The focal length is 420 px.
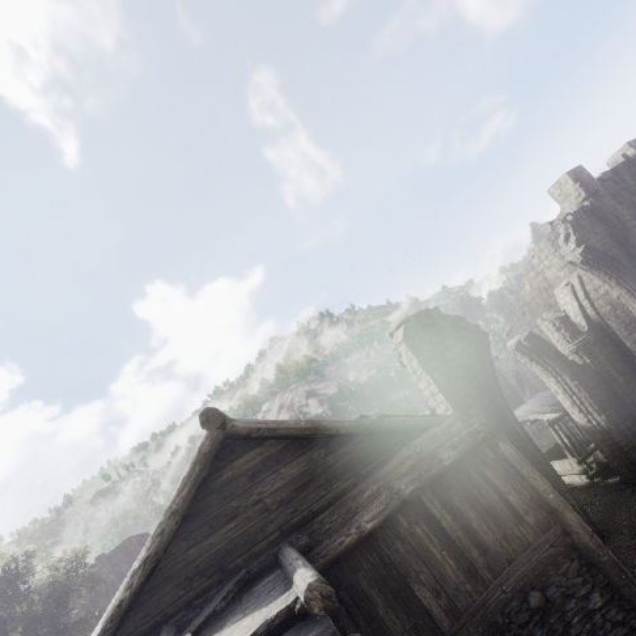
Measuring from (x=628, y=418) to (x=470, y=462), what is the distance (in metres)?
10.1

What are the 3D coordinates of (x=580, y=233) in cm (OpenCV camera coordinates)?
(1177, -364, 1917)

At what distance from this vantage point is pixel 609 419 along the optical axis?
13.9 meters

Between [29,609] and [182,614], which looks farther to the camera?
[29,609]

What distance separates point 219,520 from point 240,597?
1342 millimetres

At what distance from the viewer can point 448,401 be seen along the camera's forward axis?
12.1 meters

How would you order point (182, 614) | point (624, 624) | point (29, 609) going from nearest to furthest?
point (182, 614), point (624, 624), point (29, 609)

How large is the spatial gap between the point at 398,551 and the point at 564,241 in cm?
1703

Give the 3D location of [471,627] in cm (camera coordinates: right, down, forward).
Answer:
(275, 555, 697)

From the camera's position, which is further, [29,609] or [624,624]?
[29,609]

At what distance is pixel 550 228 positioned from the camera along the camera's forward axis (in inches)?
902

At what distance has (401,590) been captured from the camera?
7.17 metres

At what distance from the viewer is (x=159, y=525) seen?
7050 millimetres

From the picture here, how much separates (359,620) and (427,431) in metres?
3.75

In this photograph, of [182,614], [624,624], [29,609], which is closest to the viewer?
[182,614]

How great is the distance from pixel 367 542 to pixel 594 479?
41.8 feet

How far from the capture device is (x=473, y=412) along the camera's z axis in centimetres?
1219

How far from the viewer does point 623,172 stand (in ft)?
73.1

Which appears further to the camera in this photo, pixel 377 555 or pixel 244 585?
pixel 377 555

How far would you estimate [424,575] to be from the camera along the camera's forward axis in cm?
731

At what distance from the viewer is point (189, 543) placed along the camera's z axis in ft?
23.4

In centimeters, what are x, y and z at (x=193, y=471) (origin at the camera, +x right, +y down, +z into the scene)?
(-227, 283, 738)

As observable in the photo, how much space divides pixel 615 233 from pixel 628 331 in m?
5.46
